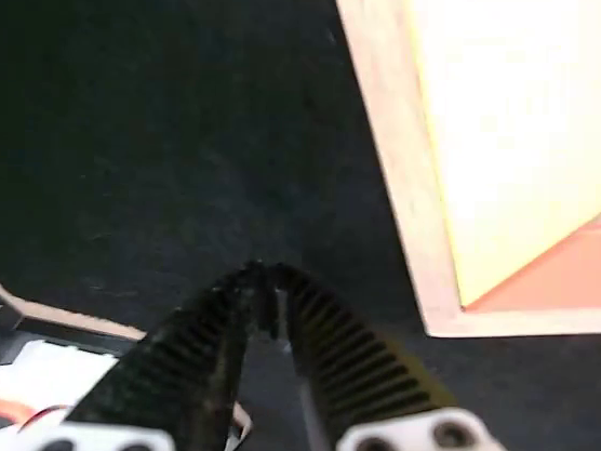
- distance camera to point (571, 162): 10.8cm
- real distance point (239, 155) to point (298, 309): 4.2cm
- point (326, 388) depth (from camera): 9.1cm
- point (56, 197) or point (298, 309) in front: point (298, 309)
